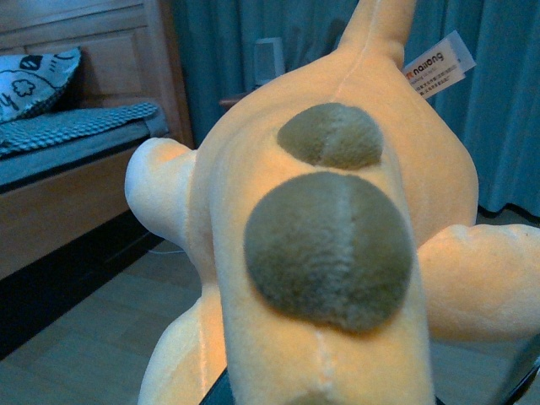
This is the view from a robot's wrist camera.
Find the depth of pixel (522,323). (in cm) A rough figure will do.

about 10 centimeters

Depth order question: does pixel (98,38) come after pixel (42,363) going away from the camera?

yep

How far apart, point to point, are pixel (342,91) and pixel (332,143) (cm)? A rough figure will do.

about 7 centimeters

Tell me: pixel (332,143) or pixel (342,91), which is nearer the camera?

pixel (332,143)

